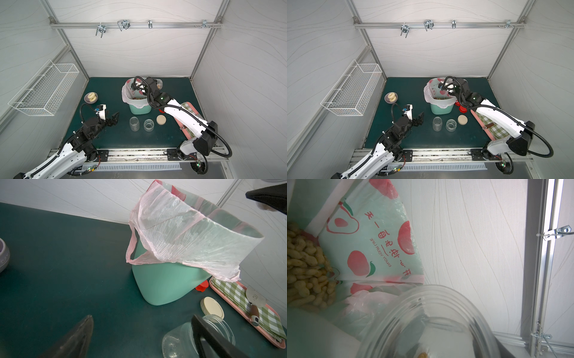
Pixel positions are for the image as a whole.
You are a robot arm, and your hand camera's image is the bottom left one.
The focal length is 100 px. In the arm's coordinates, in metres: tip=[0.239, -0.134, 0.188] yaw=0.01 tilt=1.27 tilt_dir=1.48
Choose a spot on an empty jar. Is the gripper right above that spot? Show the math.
Empty jar: at (175, 343)
Where the gripper would land: (115, 351)
Gap right in the picture ~ 0.151 m
Gap up in the picture ~ 0.020 m
Picture right, in the arm's axes = (cos(yaw), sin(yaw)) = (cos(0.01), sin(0.01)) = (1.000, 0.010)
Picture up, in the arm's axes = (-sin(yaw), cos(yaw)) = (-0.010, 1.000)
Move = gap right * picture right + gap up * picture up = 0.151 * (1.000, 0.010) + 0.020 * (-0.010, 1.000) = (0.151, 0.022) m
Goal = tip + move = (0.239, -0.134) + (0.151, 0.022) = (0.390, -0.112) m
Distance to move = sqrt(0.151**2 + 0.022**2) = 0.153 m
Lined up (within 0.02 m)? 0.153 >= 0.02, so no
